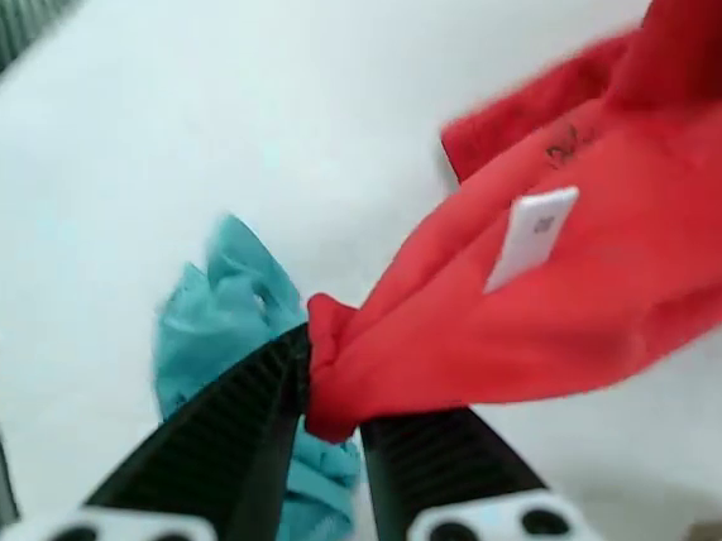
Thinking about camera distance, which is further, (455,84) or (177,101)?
(177,101)

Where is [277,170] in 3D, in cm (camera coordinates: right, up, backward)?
(-5.7, 6.9, -38.8)

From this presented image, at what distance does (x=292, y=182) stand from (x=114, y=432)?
24.3 centimetres

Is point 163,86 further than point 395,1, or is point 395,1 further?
point 163,86

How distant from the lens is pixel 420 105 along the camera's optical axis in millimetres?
342

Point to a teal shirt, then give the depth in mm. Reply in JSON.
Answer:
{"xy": [228, 324], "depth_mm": 323}

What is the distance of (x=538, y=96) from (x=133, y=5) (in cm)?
35.5

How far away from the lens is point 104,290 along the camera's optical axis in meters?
0.460

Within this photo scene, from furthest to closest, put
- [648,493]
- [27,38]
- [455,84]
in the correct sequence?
[27,38], [455,84], [648,493]

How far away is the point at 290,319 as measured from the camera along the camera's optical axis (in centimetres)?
35.5

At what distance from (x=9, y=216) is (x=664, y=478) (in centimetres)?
55.1

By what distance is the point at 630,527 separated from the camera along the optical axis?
28.2cm

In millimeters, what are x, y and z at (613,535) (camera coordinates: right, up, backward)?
(124, -130, -285)

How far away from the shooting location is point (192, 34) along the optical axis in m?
0.436

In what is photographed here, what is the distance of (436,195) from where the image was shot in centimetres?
33.3

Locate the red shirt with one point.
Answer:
[563,274]

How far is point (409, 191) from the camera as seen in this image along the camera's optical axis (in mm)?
341

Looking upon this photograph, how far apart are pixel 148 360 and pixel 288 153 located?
0.627ft

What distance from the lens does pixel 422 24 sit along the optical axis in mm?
345
